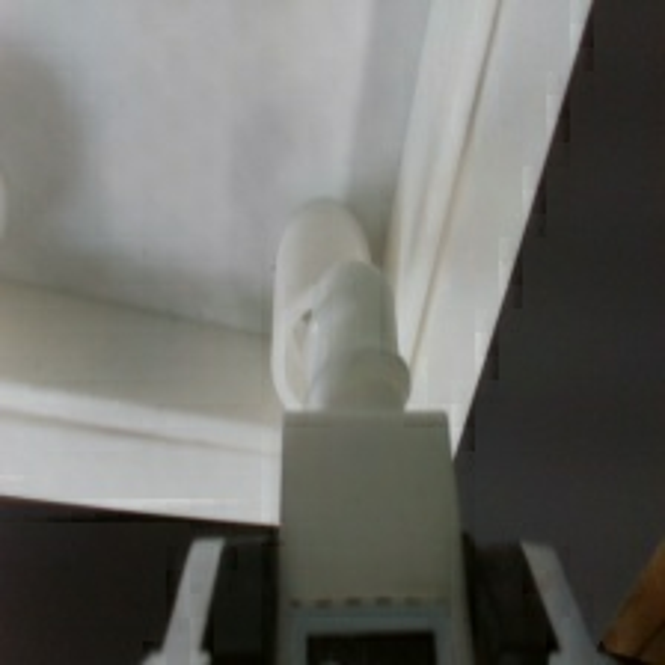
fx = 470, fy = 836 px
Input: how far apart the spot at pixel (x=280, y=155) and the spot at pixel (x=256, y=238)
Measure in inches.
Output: About 0.8 inches.
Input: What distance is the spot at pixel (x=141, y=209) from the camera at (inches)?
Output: About 5.8 inches.
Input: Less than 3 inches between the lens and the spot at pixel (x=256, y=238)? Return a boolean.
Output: False
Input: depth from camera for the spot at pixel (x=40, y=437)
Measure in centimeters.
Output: About 15.6 centimeters.
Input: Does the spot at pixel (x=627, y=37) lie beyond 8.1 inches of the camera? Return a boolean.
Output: False
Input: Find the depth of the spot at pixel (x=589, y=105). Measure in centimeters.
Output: About 15.3 centimeters.
